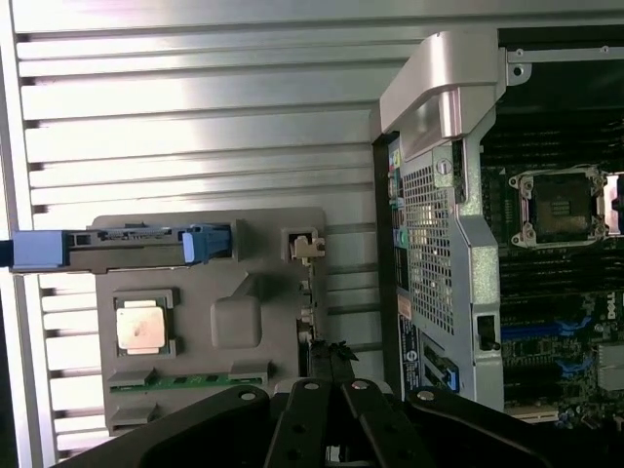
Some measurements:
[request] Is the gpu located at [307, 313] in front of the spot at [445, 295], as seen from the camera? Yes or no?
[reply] no
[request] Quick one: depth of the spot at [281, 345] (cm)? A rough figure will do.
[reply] 38 centimeters
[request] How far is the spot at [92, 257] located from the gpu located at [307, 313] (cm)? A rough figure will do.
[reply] 16 centimeters
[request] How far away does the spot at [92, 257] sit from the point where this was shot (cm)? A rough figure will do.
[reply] 21 centimeters
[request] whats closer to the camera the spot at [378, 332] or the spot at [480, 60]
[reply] the spot at [480, 60]
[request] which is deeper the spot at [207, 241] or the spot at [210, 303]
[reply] the spot at [210, 303]
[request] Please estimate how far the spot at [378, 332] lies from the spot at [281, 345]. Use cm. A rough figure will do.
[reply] 10 centimeters
